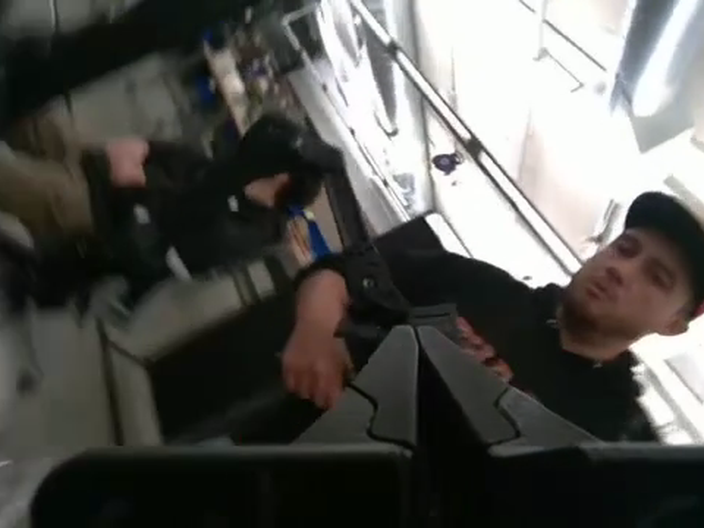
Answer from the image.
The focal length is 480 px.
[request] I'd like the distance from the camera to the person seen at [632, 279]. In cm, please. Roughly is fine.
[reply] Around 67 centimeters
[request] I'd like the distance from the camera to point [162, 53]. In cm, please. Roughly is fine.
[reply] Around 45 centimeters
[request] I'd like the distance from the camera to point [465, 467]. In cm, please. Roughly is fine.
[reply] Around 7 centimeters
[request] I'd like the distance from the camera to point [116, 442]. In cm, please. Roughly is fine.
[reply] Around 200 centimeters
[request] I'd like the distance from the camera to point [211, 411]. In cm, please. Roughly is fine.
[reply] Around 233 centimeters
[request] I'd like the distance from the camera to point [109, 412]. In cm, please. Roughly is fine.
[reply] Around 206 centimeters
